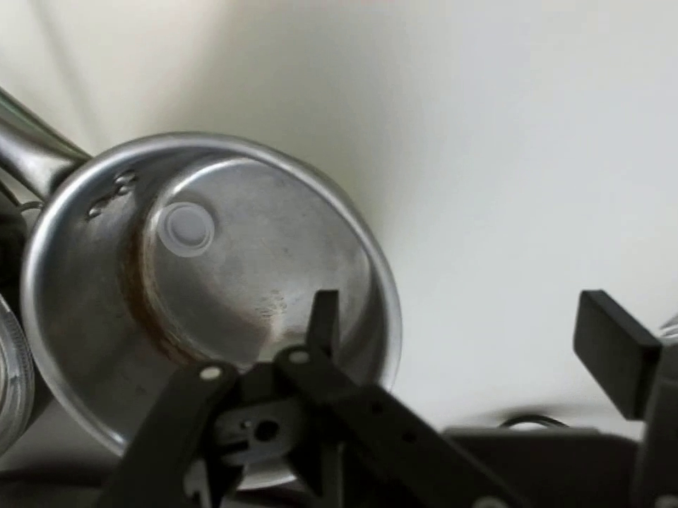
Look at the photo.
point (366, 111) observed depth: 261 mm
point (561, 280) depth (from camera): 274 mm
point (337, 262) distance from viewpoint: 273 mm
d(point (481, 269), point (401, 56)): 118 mm
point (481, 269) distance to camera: 277 mm
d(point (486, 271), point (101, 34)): 232 mm
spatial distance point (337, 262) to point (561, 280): 121 mm
